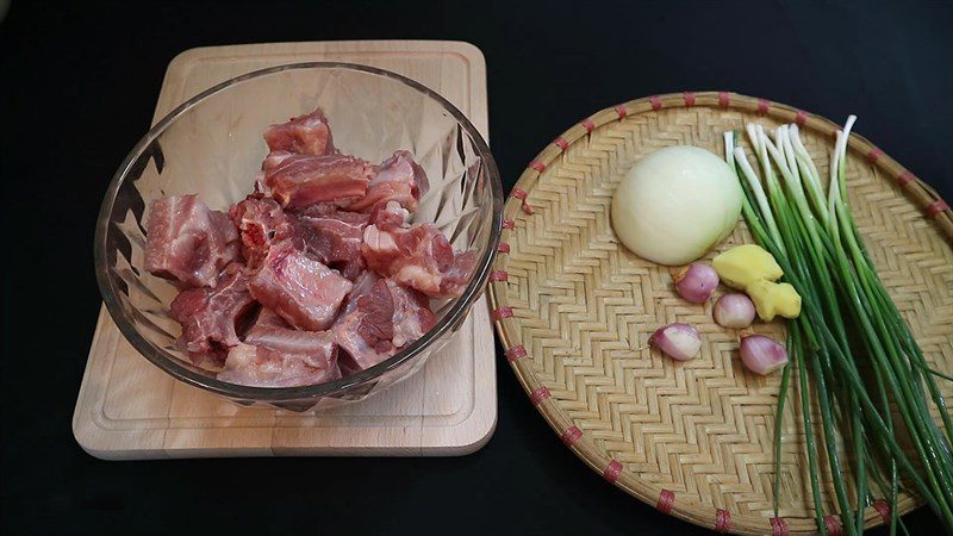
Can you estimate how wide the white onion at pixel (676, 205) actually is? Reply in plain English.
A gripper closing on the white onion at pixel (676, 205) needs an opening of about 9.0 cm.
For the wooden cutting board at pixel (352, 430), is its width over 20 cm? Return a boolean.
True
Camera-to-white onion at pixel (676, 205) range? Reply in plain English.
The camera sees the white onion at pixel (676, 205) at a depth of 68.7 cm.
